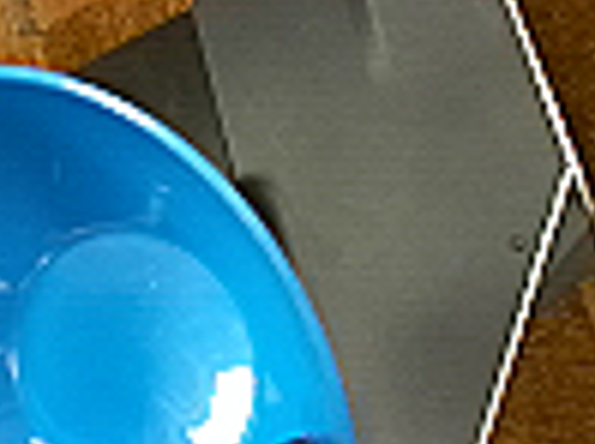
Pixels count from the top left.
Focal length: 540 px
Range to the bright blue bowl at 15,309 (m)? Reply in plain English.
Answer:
The depth of the bright blue bowl at 15,309 is 0.169 m.
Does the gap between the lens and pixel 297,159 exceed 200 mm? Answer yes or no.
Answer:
yes
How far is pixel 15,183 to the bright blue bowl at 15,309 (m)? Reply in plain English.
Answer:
The direct distance between pixel 15,183 and the bright blue bowl at 15,309 works out to 0.051 m.
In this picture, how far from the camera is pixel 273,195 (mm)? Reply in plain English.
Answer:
In this image, the depth of pixel 273,195 is roughly 436 mm.
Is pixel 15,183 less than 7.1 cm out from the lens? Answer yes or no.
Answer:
no
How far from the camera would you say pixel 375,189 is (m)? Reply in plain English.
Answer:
In camera coordinates, pixel 375,189 has a depth of 0.414 m.
